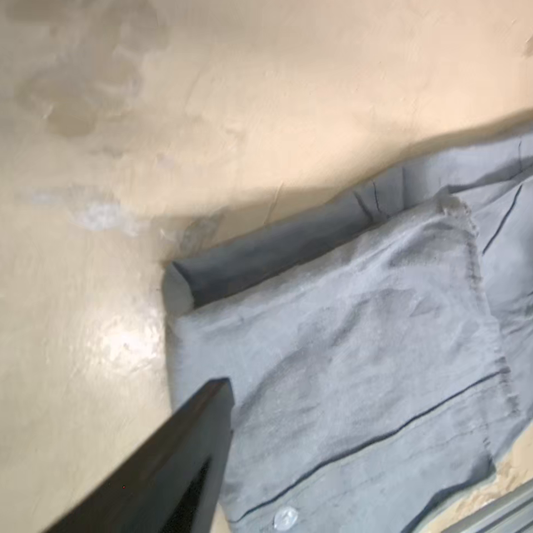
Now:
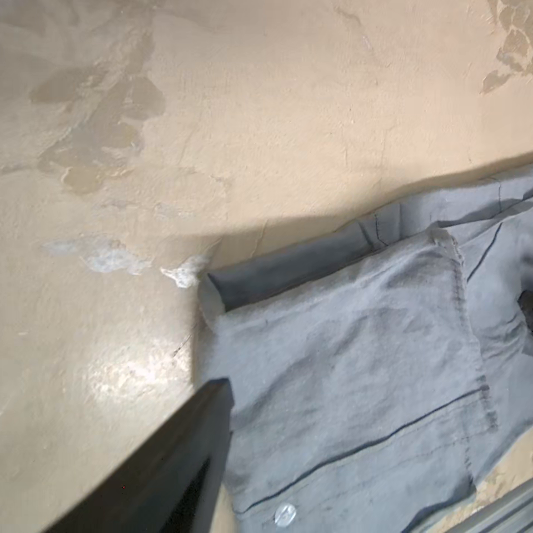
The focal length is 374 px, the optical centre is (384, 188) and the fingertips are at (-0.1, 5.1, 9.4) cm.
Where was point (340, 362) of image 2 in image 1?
[339, 353]
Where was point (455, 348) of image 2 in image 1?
[471, 330]
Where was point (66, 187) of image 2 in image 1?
[51, 127]
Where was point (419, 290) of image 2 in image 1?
[427, 268]
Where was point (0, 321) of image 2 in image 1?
out of view
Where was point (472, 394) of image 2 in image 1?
[490, 378]
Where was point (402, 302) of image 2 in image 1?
[408, 282]
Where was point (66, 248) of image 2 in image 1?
[50, 199]
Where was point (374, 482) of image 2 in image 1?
[385, 477]
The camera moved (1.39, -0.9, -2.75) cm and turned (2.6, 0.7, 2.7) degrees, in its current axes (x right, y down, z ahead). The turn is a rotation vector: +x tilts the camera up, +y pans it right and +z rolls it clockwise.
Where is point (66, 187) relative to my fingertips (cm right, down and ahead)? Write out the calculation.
In image 1: (51, 127)
Lens distortion: small, but non-square pixels can throw off triangulation
Estimated depth ≈ 16.8 cm
Right of the camera = (x − centre x) × depth ÷ focal length = (66 − 384) × 16.8 ÷ 374 = -14.3 cm
Down from the camera = (y − centre y) × depth ÷ focal length = (187 − 188) × 16.8 ÷ 374 = 0.0 cm
From the fingertips = (right, down, depth) − fingertips = (-14.3, 0.0, 16.8) − (-0.1, 5.1, 9.4) = (-14.2, -5.1, 7.4) cm
Would the fingertips close on that exact spot? no
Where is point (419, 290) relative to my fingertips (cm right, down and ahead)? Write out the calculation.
In image 1: (427, 268)
Lens distortion: small
Corrected for the turn = (427, 268) rotated by (-2.6, -0.7, -2.7) degrees = (427, 284)
Shift in x = 427 − 419 = 8 px, too small to triangulate
Estimated depth ≈ 24.6 cm
Right of the camera ≈ 2.4 cm
Down from the camera ≈ 6.3 cm
From the fingertips = (right, down, depth) − fingertips = (2.4, 6.3, 24.6) − (-0.1, 5.1, 9.4) = (2.5, 1.2, 15.2) cm
Would the fingertips close on that exact spot? no
